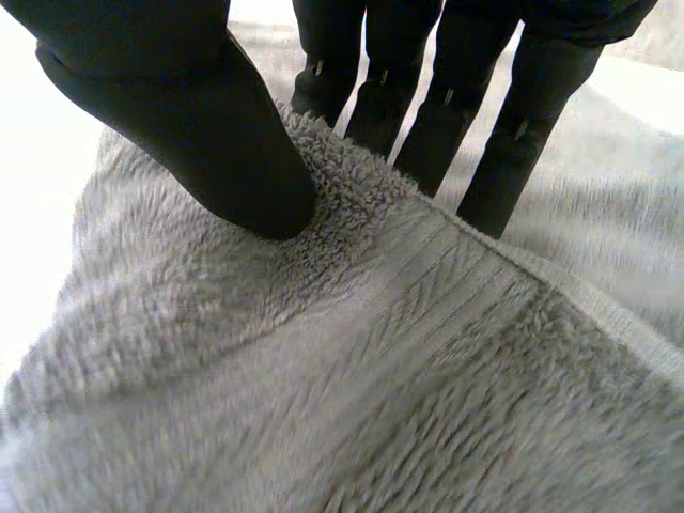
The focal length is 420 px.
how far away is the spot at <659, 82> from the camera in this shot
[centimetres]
45.1
